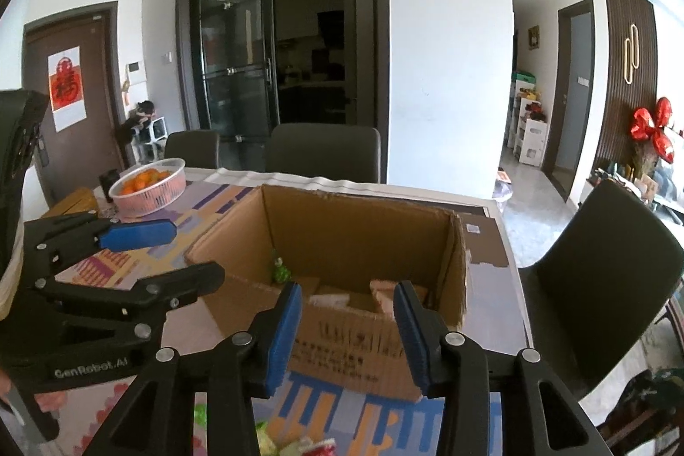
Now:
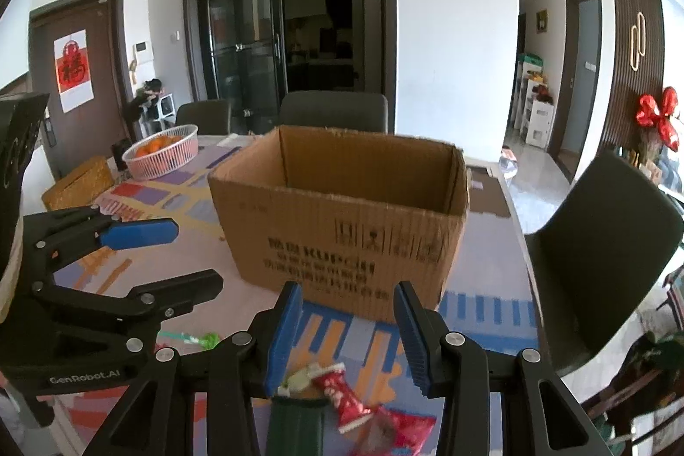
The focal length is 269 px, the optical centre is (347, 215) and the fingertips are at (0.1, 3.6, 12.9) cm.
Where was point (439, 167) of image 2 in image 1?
[435, 234]
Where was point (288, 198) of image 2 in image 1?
[266, 295]
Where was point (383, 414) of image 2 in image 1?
out of view
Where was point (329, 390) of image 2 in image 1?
out of view
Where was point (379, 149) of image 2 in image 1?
[370, 216]
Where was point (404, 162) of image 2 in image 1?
[397, 228]
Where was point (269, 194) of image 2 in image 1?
[246, 288]
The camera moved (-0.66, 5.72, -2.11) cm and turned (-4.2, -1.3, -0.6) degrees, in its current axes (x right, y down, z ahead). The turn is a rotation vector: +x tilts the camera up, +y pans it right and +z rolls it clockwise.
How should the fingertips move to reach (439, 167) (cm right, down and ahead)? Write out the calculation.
Same point in image 1: (435, 234)
Lens distortion: too large to triangulate
Depth by eye ≈ 29.5 cm
Right of the camera ≈ 10.6 cm
Down from the camera ≈ -5.6 cm
From the fingertips = (right, down, depth) - fingertips = (10.6, -5.6, 29.5) - (0.1, 3.6, 12.9) = (10.5, -9.2, 16.6) cm
If I closed now, would that point be between the fingertips? no
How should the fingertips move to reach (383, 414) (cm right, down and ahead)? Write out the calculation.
Same point in image 1: out of view, so can't triangulate
Depth by eye ≈ 18.1 cm
Right of the camera ≈ 3.0 cm
Down from the camera ≈ 16.9 cm
From the fingertips = (right, down, depth) - fingertips = (3.0, 16.9, 18.1) - (0.1, 3.6, 12.9) = (2.9, 13.3, 5.2) cm
If I closed now, would that point be between the fingertips? no
